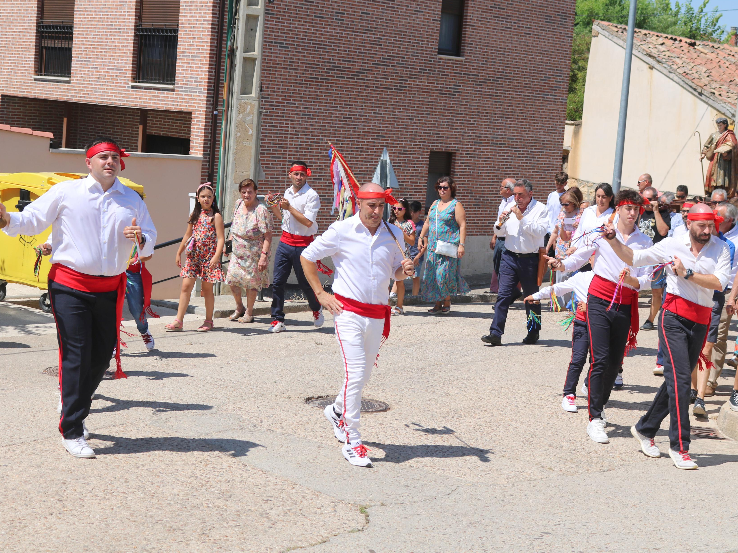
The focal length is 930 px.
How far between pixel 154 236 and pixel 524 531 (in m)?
3.32

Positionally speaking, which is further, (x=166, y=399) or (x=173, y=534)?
(x=166, y=399)

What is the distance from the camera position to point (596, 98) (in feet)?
95.7

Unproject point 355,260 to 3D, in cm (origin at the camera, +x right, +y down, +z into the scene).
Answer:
(-10, -11, 653)

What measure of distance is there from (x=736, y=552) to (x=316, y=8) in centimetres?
1392

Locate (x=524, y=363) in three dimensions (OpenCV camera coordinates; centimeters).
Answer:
(175, 98, 1040)

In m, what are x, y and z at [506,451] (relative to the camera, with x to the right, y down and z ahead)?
(1.04, 1.33, 7.04)

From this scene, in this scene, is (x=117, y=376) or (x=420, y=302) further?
(x=420, y=302)

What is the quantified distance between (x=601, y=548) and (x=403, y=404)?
340cm

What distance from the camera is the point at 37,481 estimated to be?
5639 millimetres

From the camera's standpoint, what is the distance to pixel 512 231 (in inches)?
435

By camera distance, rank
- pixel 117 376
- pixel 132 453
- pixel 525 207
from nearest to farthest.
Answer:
1. pixel 132 453
2. pixel 117 376
3. pixel 525 207

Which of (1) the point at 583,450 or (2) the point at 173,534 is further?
(1) the point at 583,450

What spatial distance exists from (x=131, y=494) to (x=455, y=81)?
50.5 ft

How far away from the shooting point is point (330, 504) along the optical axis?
5.55 m

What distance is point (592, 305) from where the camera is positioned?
744cm

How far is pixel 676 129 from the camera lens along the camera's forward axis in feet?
87.7

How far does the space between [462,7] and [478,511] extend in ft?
51.6

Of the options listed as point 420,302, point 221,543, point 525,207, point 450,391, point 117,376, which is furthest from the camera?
point 420,302

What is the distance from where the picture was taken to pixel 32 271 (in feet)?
40.1

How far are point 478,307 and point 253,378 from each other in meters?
6.75

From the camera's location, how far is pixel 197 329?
11722 millimetres

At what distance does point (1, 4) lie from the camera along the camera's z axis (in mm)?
21581
